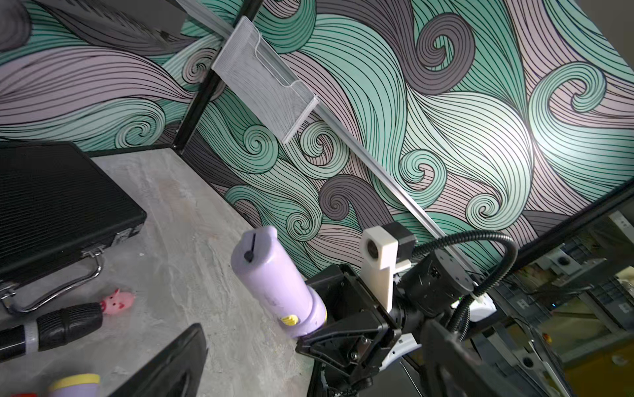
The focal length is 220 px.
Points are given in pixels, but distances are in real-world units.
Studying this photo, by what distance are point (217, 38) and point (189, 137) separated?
309mm

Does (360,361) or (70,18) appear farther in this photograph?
(70,18)

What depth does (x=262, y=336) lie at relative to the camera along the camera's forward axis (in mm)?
510

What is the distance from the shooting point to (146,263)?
0.443 metres

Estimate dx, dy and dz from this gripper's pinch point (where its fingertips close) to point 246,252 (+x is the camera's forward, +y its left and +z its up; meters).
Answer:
(0.055, 0.045, 0.019)

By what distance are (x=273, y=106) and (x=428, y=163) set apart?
47.0cm

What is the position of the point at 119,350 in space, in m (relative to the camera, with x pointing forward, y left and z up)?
(0.336, 0.294, -0.210)

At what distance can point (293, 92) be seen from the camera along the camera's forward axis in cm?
59.0

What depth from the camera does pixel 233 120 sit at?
0.727 meters

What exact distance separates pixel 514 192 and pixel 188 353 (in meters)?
0.826

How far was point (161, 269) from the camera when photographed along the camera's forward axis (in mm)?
458

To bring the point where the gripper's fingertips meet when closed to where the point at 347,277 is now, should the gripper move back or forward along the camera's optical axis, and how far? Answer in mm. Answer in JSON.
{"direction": "forward", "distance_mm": 167}

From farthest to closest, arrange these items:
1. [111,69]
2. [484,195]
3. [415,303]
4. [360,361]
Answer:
[484,195] → [111,69] → [415,303] → [360,361]

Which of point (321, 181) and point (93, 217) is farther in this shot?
point (321, 181)

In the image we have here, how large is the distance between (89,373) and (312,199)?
0.595 m

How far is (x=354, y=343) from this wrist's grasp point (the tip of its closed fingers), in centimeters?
15.1

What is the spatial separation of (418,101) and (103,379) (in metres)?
0.817

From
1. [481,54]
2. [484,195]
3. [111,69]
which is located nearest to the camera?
[111,69]

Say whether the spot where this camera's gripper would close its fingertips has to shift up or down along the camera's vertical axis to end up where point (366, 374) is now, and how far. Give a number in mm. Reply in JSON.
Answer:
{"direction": "down", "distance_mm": 117}

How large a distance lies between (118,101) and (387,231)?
2.142 ft

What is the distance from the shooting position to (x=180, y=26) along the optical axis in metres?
0.340

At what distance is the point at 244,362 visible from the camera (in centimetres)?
44.9

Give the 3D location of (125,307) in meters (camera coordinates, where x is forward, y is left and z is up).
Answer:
(0.358, 0.303, -0.158)

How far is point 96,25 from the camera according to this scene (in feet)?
1.279

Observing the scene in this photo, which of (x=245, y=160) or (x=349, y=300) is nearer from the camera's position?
(x=349, y=300)

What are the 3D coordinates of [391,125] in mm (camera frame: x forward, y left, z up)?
(640, -226, 207)

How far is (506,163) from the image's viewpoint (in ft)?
1.998
